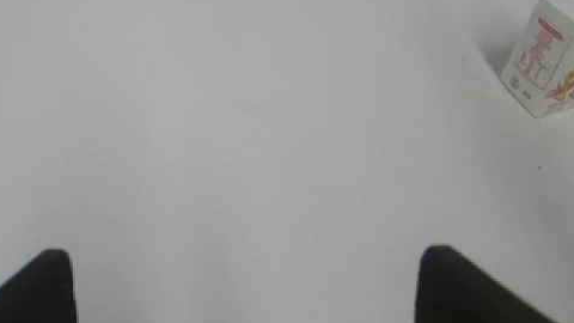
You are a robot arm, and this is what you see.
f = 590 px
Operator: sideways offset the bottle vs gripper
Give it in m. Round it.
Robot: 0.22 right
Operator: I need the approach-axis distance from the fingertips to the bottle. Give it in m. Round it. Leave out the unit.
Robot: 0.30
